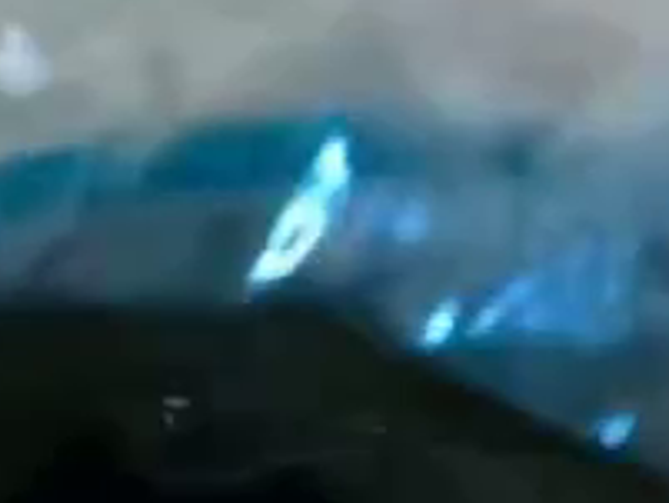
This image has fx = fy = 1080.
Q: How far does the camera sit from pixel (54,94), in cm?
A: ~13.9 centimetres.
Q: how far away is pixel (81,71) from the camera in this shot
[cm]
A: ~13.9 centimetres.
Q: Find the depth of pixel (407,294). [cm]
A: ~15.7 centimetres.
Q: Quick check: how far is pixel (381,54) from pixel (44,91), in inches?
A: ~1.7 inches.
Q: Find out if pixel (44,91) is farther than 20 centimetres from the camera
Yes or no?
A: No.
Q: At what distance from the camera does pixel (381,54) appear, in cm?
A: ~14.8 centimetres.
